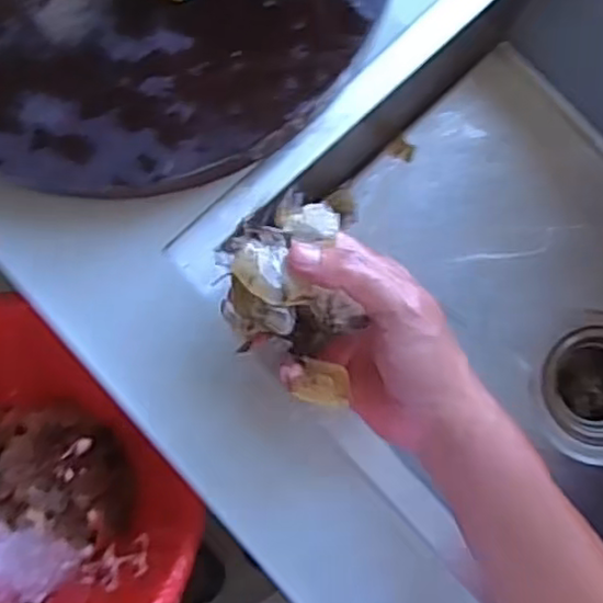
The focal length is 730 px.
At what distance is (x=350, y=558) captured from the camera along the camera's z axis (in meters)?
0.503

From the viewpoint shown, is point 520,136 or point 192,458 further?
point 520,136

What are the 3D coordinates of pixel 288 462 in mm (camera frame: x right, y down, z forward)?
(-9, 102, 502)

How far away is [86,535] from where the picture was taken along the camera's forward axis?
654mm

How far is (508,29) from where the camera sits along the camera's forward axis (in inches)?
26.02

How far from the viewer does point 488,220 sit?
0.709 metres

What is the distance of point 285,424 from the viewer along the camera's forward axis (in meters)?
0.504

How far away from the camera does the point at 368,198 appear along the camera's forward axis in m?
0.682

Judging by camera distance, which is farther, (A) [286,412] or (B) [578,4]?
(B) [578,4]

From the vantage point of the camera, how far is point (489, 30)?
2.182ft

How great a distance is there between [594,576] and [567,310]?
0.377m

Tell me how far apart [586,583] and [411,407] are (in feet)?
0.379

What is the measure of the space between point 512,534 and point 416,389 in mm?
87

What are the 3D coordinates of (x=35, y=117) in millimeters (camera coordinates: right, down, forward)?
(-163, -114, 437)

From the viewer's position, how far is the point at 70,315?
1.573ft

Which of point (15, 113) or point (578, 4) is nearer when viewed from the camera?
point (15, 113)

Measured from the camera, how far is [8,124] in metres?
0.437

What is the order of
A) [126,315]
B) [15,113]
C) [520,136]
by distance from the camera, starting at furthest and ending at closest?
[520,136], [126,315], [15,113]

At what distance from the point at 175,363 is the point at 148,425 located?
0.043 metres

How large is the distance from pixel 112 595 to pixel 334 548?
0.188 m

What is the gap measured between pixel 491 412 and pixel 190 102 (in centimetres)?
25.1

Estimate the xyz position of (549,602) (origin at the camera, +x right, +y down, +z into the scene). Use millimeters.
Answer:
(123, 146, 388)

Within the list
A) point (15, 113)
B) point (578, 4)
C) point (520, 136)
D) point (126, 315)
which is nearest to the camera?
point (15, 113)
